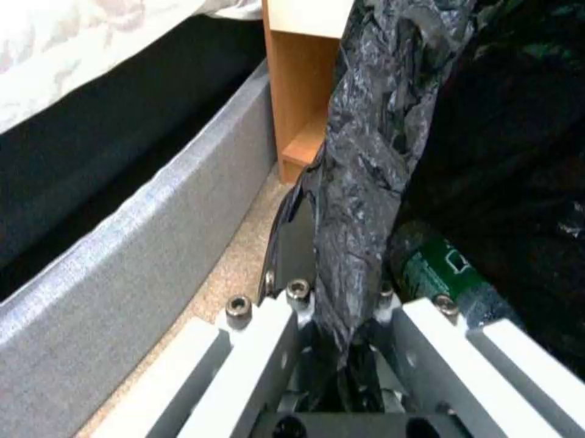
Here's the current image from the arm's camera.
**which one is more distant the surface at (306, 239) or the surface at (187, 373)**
surface at (306, 239)

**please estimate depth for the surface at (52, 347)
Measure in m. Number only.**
0.370

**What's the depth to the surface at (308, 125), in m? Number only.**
0.744

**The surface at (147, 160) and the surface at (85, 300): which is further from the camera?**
surface at (147, 160)

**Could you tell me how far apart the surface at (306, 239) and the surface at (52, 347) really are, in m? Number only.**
0.411

